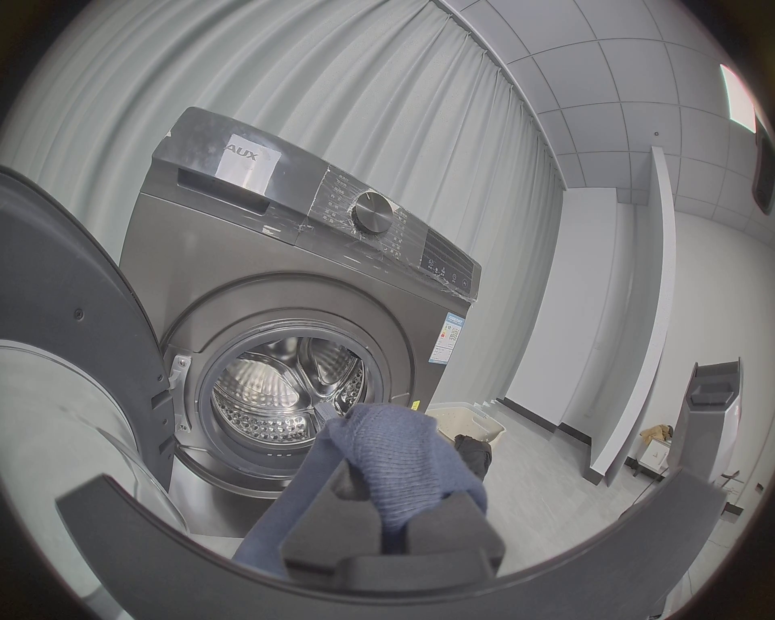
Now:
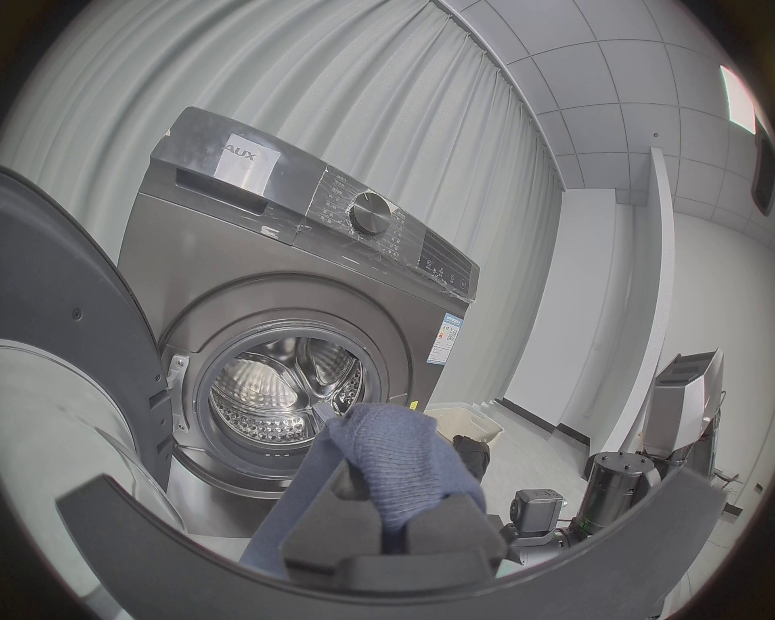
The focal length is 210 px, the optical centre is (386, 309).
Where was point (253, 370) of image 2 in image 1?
[255, 370]
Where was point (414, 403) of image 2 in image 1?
[416, 403]
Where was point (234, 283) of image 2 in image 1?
[236, 282]
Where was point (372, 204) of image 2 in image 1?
[374, 204]
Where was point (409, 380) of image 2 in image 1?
[411, 379]
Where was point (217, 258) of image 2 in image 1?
[219, 258]
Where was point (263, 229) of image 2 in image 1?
[265, 229]
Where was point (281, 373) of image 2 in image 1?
[283, 373]
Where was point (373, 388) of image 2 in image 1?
[375, 387]
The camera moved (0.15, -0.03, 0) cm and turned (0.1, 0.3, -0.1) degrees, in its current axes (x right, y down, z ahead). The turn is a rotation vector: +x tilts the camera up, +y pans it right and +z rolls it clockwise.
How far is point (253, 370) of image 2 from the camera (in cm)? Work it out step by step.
Same point in image 1: (255, 370)
Lens distortion: too large to triangulate
Depth by eye ≈ 52.2 cm
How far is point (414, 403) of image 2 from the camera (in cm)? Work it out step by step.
Same point in image 1: (416, 403)
Lens distortion: small
Without the rotation = (416, 403) rotated by (-0.1, -0.3, 0.1) degrees = (415, 403)
Parallax in x = 415 − 414 = 1 px, too small to triangulate
Depth by eye ≈ 44.2 cm
